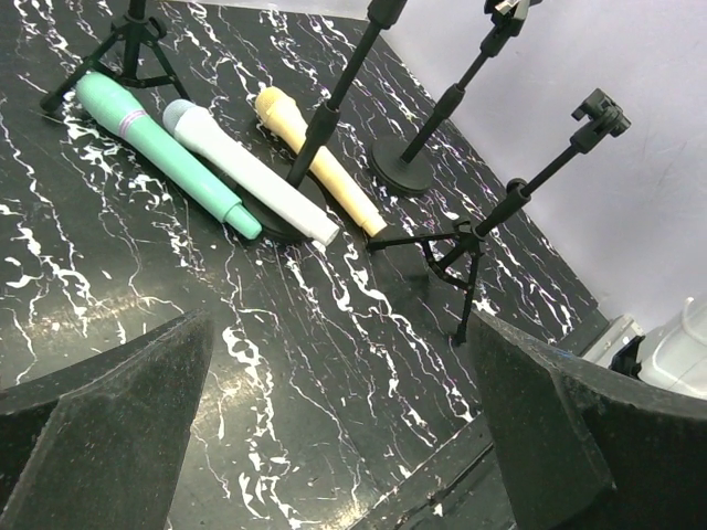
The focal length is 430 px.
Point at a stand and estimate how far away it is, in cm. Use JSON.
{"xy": [608, 120], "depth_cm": 36.2}
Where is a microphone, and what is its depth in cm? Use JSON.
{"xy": [114, 107], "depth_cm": 43.5}
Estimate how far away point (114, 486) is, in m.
0.09
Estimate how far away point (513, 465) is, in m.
0.11
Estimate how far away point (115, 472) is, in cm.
8.7
